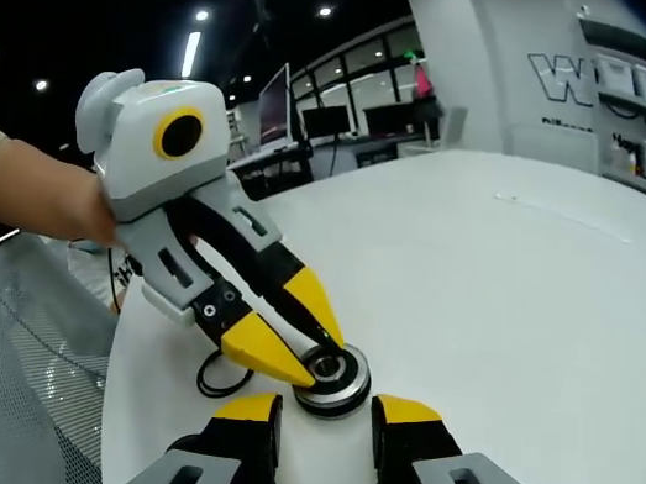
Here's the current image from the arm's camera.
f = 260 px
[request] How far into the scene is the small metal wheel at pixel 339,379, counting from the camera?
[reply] 114 mm
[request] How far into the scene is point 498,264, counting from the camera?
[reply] 202 mm
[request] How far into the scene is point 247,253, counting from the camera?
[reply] 139 mm
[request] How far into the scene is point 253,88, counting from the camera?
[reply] 4347 mm
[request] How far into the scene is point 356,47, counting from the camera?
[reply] 3201 mm
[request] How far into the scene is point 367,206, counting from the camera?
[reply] 413 mm
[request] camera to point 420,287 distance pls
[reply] 200 mm
